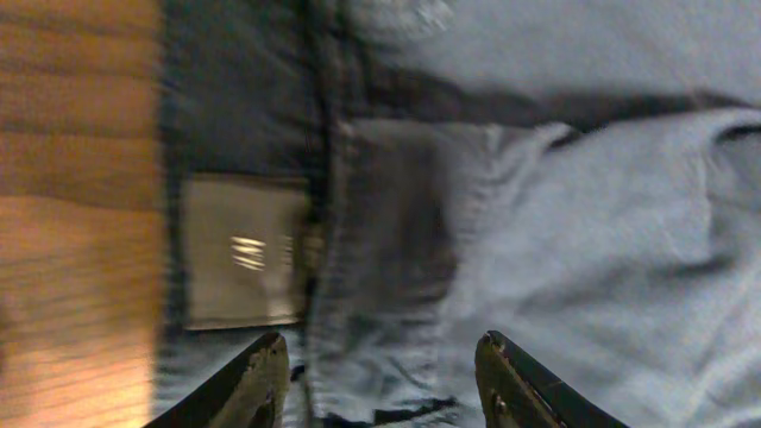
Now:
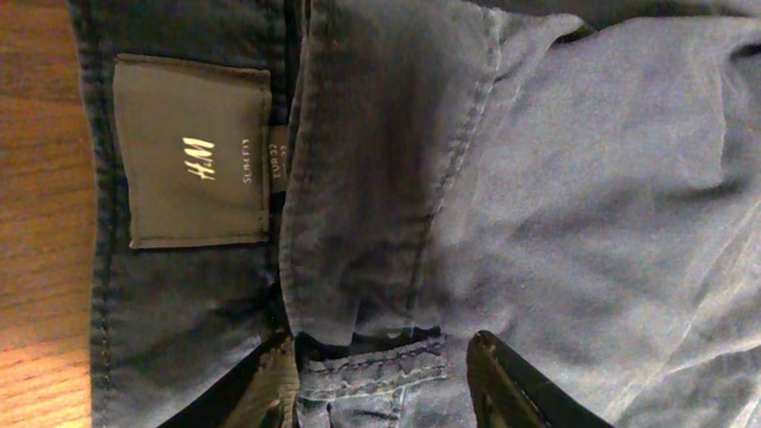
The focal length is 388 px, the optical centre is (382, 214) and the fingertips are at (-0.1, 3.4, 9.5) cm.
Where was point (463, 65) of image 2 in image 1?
[466, 175]
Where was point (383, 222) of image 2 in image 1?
[401, 302]
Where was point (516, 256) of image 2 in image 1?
[523, 329]
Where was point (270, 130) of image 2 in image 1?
[308, 228]
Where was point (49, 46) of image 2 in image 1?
[134, 170]
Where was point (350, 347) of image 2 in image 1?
[373, 423]
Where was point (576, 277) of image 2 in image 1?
[578, 349]
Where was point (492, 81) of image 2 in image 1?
[493, 185]
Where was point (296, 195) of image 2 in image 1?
[327, 283]
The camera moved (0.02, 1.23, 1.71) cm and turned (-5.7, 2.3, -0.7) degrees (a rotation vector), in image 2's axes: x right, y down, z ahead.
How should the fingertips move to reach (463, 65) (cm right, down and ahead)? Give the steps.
Match in image 1: (466, 175)
Lens distortion: small
Corrected for the turn = (466, 175) rotated by (5.7, -2.3, 0.7) degrees = (452, 137)
Parallax in y = 137 − 65 = 72 px
Pixels from centre = 137 − 214 = -77 px
Depth = (focal length × move down − pixels from centre × move ahead) / parallax = (388 × 1.23 − (-77) × 1.71) / 72 = (477.24 − (-131.67)) / 72 = 608.91 / 72 = 8.5 cm
Right of the camera = (x − centre x) × depth / focal length = (463 − 382) × 8.5 / 388 = 1.8 cm
Down from the camera = (y − centre y) × depth / focal length = (65 − 214) × 8.5 / 388 = -3.3 cm
From the fingertips = (right, down, depth) − fingertips = (1.8, -3.3, 8.5) − (-0.1, 3.4, 9.5) = (1.9, -6.7, -1.0) cm
Is that point where the fingertips would close? no
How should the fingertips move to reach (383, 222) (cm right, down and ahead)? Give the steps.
Match in image 1: (401, 302)
Lens distortion: small
Corrected for the turn = (401, 302) rotated by (5.7, -2.3, 0.7) degrees = (384, 262)
Parallax in y = 262 − 222 = 40 px
Pixels from centre = 262 − 214 = 48 px
Depth = (focal length × move down − pixels from centre × move ahead) / parallax = (388 × 1.23 − 48 × 1.71) / 40 = (477.24 − 82.08) / 40 = 395.16 / 40 = 9.9 cm
Right of the camera = (x − centre x) × depth / focal length = (383 − 382) × 9.9 / 388 = 0.0 cm
Down from the camera = (y − centre y) × depth / focal length = (222 − 214) × 9.9 / 388 = 0.2 cm
From the fingertips = (right, down, depth) − fingertips = (0.0, 0.2, 9.9) − (-0.1, 3.4, 9.5) = (0.1, -3.2, 0.4) cm
Is that point where the fingertips would close? no
